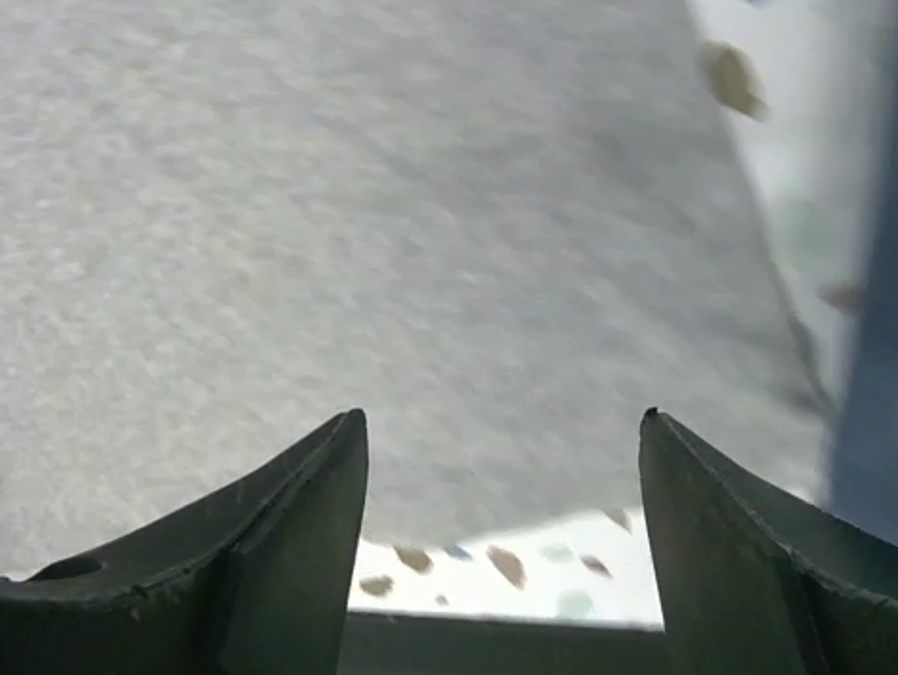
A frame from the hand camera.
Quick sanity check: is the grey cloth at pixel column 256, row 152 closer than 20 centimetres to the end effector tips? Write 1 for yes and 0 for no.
1
